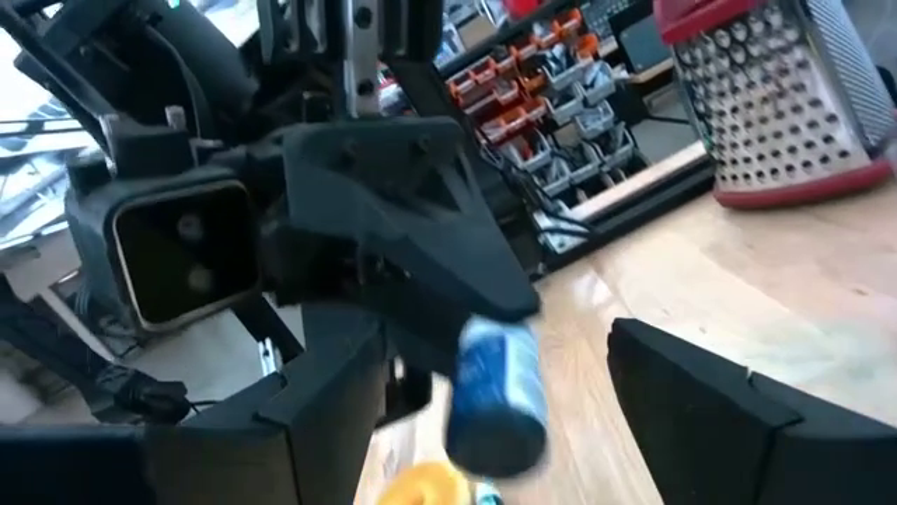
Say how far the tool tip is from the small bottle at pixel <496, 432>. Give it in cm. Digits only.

2.3

